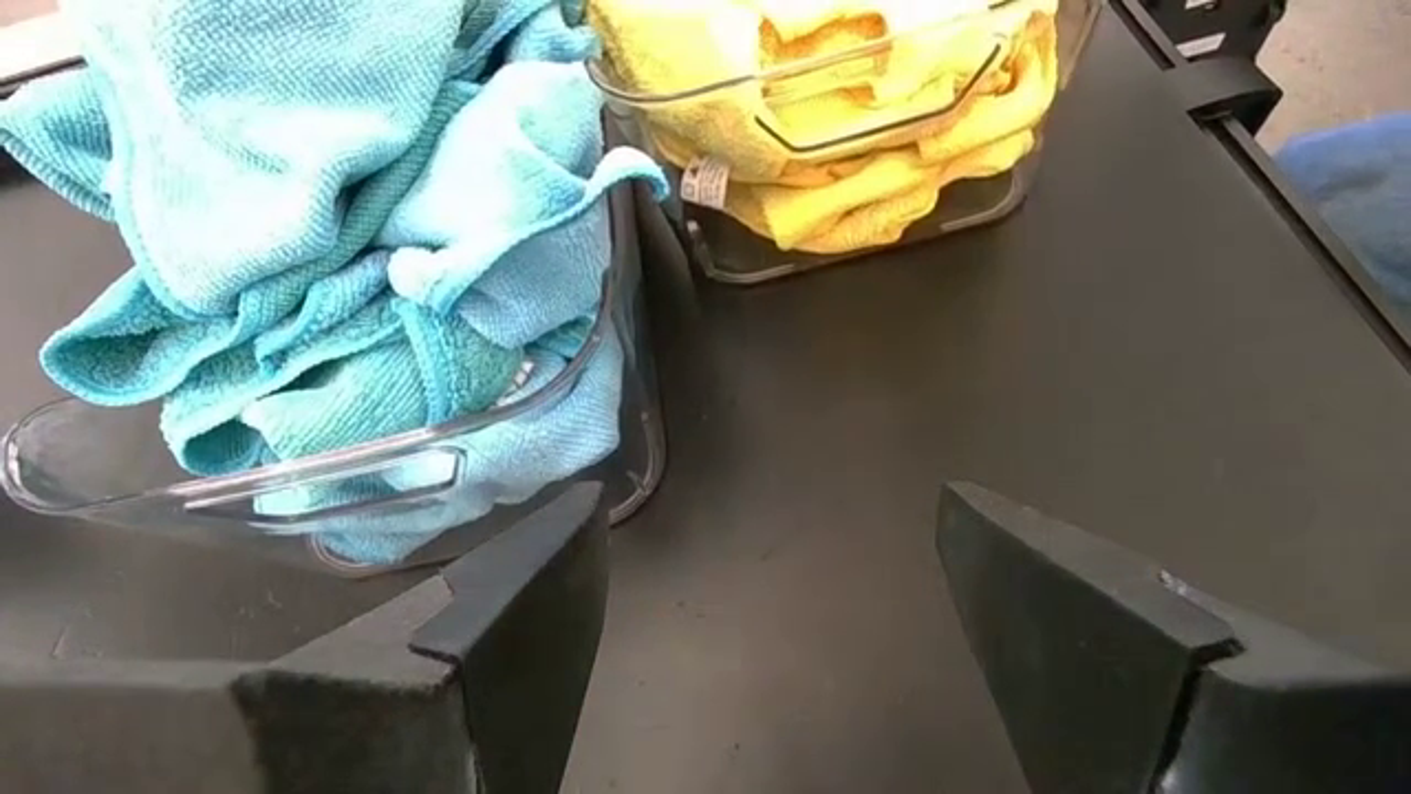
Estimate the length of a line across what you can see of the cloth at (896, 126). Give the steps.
Actual size ~ 13.6 cm
Edges: (647, 126), (1035, 126)
Size in the image = 1035 - 647 = 388 px
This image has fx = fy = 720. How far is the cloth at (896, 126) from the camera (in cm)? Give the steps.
Distance from the camera = focal length * actual size / size in the image = 720 * 13.6 / 388 = 25.2 cm
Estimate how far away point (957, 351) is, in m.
0.271
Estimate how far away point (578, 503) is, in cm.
9.8
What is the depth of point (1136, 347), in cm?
25.8
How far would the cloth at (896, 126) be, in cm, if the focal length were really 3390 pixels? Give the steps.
Distance from the camera = focal length * actual size / size in the image = 3390 * 13.6 / 388 = 118.8 cm
